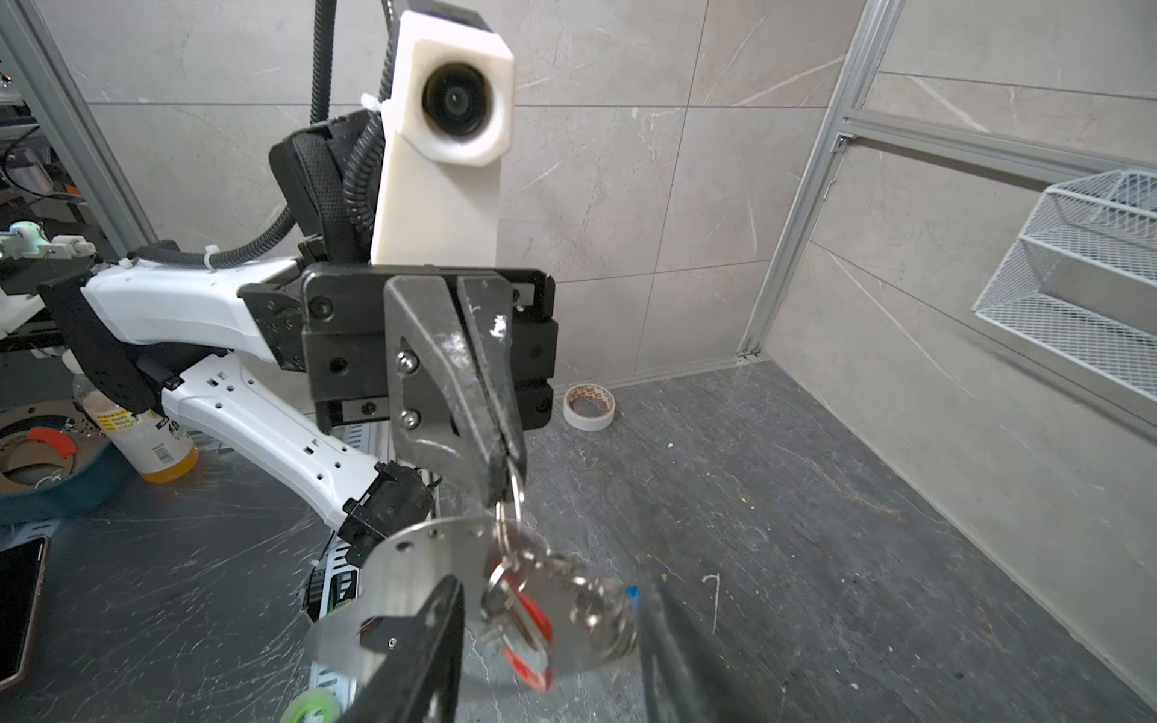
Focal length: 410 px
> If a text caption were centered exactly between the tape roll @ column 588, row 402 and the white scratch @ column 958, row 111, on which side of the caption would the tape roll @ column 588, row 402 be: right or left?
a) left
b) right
a)
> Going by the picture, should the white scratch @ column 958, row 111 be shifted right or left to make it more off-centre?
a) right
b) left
a)
